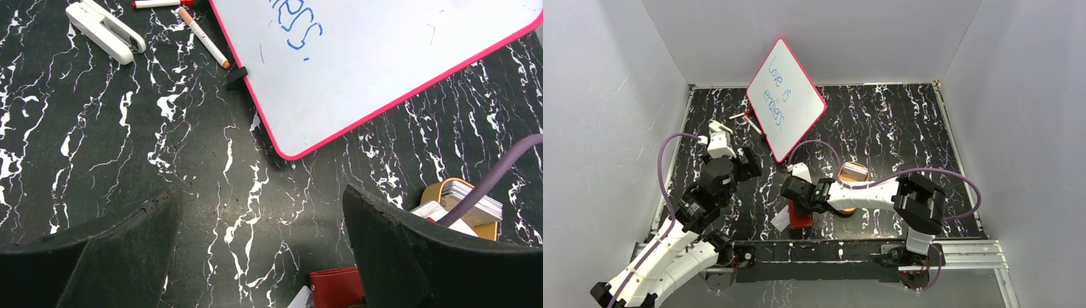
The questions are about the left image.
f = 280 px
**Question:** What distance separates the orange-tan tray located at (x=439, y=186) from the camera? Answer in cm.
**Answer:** ~40.2 centimeters

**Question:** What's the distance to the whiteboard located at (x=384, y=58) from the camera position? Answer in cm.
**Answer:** ~29.9 centimeters

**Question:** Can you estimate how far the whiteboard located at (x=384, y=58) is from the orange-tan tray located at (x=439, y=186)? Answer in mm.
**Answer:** ~222 millimeters

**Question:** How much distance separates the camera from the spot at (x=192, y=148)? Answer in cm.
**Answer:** ~36.9 centimeters

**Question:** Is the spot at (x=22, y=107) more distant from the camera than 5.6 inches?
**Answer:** Yes

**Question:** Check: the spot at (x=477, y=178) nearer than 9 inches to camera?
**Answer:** No

